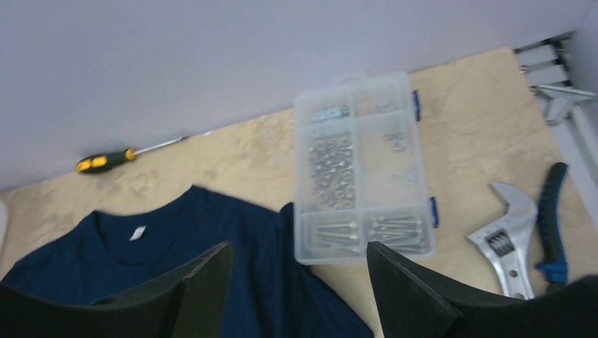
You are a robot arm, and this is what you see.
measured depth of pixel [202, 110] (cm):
41.0
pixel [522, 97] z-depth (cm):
32.7
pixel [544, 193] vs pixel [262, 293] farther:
pixel [262, 293]
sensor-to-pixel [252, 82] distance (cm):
37.0
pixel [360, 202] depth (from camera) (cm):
34.2
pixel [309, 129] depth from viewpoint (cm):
40.0
